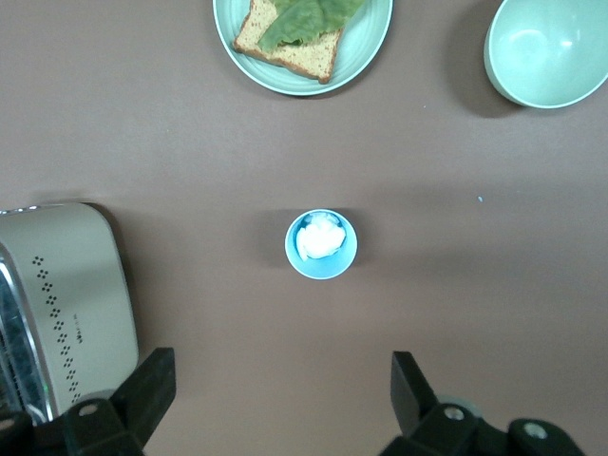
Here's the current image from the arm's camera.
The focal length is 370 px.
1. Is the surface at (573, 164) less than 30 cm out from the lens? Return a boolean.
False
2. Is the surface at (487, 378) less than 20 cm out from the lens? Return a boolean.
False
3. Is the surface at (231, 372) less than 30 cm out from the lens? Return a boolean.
False
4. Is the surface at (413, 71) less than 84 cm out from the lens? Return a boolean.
True
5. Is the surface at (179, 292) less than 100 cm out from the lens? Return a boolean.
True
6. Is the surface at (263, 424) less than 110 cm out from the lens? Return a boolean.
True
